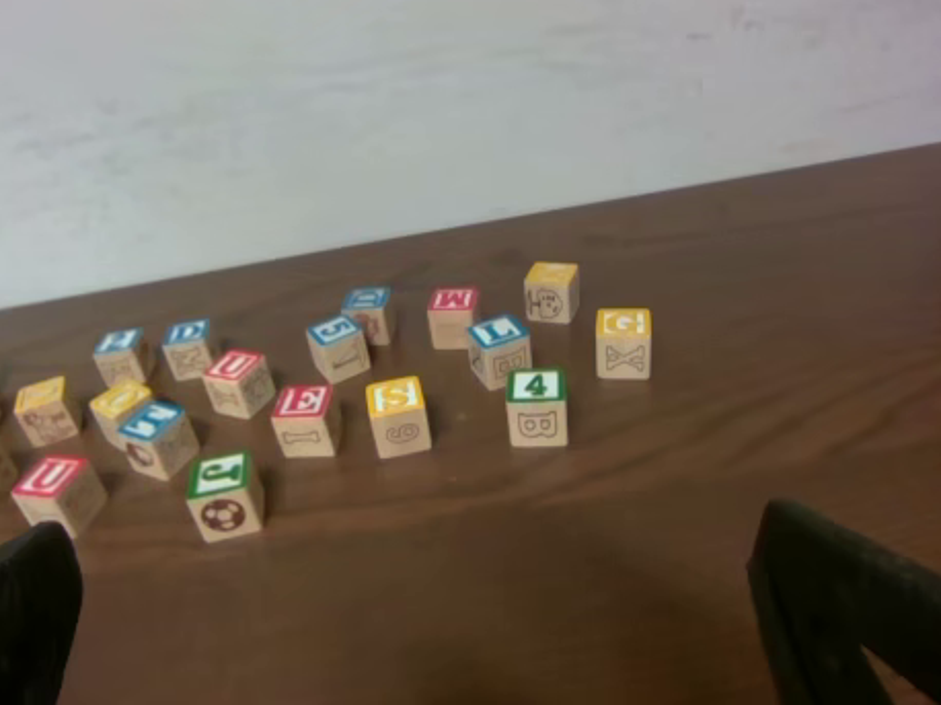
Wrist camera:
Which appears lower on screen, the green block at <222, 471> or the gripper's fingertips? the gripper's fingertips
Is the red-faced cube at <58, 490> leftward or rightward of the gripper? left
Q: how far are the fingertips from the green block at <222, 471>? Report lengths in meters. 0.257 m
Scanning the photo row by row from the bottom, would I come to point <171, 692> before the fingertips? yes
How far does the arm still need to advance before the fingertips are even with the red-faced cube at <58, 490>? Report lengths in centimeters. 20.5 cm
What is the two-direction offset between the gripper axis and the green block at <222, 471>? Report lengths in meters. left 0.090 m, down 0.131 m
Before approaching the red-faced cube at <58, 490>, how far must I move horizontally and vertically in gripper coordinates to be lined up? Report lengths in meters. left 0.178 m, down 0.146 m
